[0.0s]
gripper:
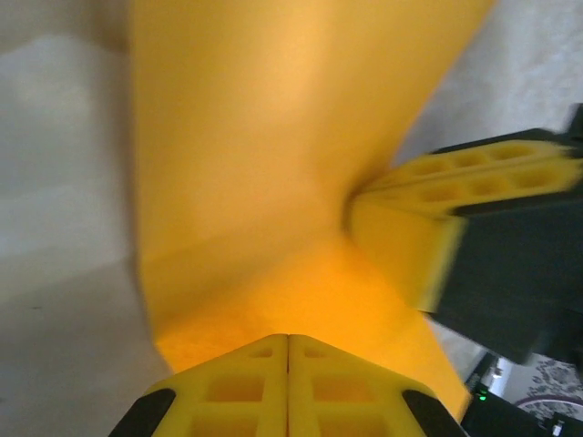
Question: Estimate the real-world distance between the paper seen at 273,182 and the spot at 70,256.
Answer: 5.0 centimeters

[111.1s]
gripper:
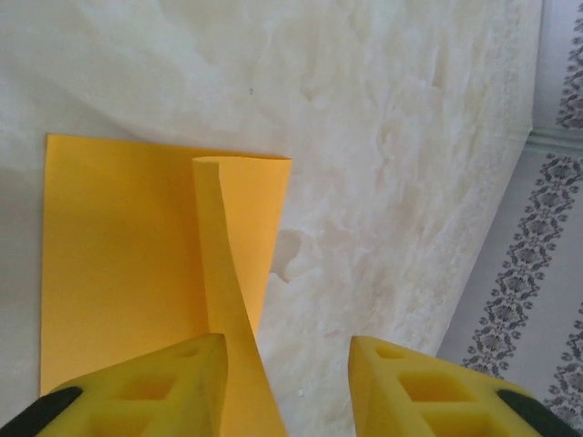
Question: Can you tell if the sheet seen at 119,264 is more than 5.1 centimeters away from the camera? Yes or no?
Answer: yes

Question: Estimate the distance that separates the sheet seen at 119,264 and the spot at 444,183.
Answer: 33.4 centimeters

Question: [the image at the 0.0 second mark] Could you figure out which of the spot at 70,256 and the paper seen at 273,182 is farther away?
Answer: the paper seen at 273,182

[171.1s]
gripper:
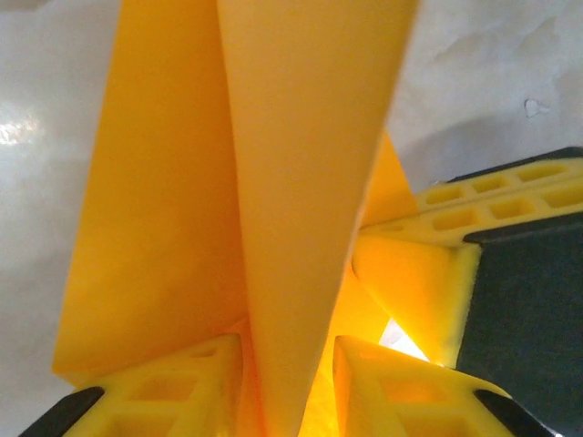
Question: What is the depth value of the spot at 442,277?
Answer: 7.6 centimeters

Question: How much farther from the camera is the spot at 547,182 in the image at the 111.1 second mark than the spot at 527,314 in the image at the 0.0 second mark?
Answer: 60.4 centimeters

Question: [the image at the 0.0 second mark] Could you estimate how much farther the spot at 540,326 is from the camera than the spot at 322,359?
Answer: 2.2 centimeters

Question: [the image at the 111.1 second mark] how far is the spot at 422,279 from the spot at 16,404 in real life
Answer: 38.3 centimeters

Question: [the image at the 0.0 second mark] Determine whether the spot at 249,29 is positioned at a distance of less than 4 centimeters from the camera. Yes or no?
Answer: no

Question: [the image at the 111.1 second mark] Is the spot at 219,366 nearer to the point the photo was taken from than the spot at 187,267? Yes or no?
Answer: yes

